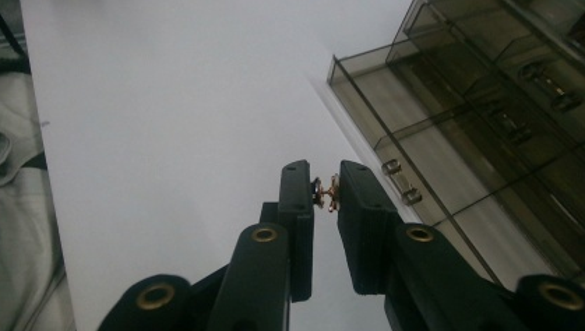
1. nearer the camera? the point at pixel <443, 208> or pixel <210, 99>
The point at pixel <443, 208>
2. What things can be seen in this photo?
A black gripper, a small shiny metallic item between its jaws, a clear smoky drawer unit, a white surface and some grey fabric are in view.
3. If I'm looking through this camera, how far away is pixel <372, 122> in m? No need to be exact.
About 0.23 m
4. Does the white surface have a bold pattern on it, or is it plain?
The white surface is plain, with no bold pattern.
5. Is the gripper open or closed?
The gripper is nearly closed, with just a narrow gap between its jaws.
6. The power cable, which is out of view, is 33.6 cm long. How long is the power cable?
33.6 cm
